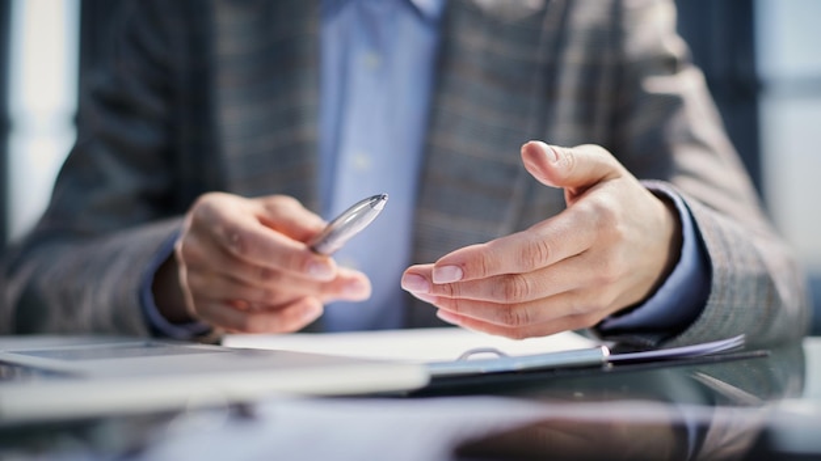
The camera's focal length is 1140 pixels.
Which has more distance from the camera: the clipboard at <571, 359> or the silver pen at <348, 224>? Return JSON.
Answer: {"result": "silver pen"}
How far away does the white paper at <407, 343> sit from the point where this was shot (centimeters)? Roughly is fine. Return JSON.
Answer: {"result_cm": 85}
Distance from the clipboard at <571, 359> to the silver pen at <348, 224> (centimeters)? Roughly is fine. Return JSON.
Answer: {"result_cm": 20}
